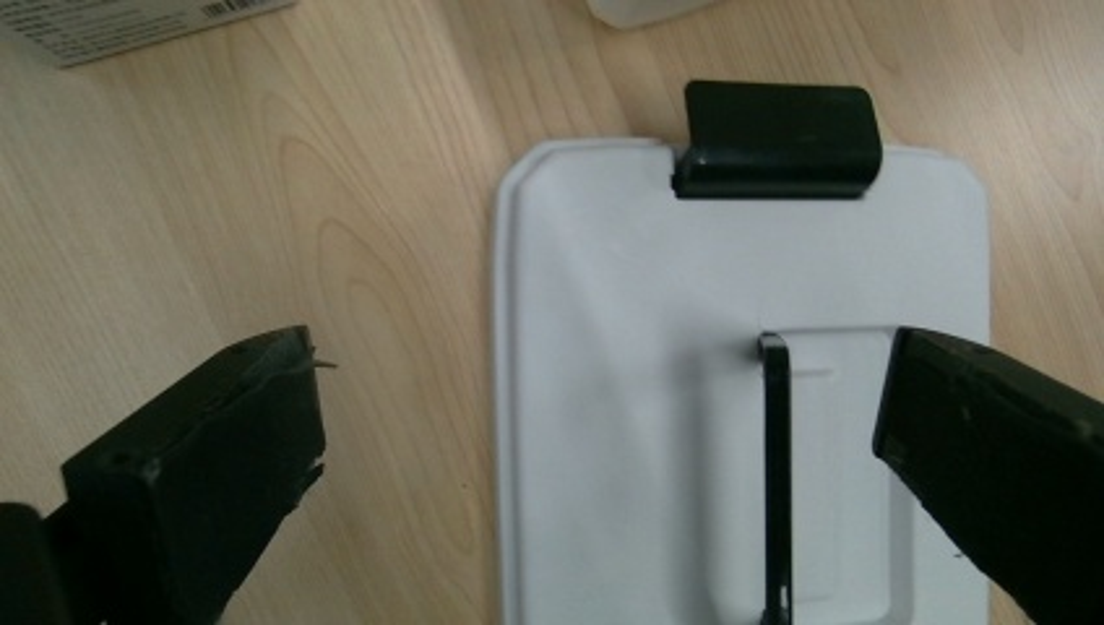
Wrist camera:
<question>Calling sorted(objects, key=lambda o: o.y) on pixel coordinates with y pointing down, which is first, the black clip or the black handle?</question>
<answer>the black clip</answer>
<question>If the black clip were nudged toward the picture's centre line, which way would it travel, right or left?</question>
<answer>left</answer>
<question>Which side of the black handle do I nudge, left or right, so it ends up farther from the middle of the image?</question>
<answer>left</answer>
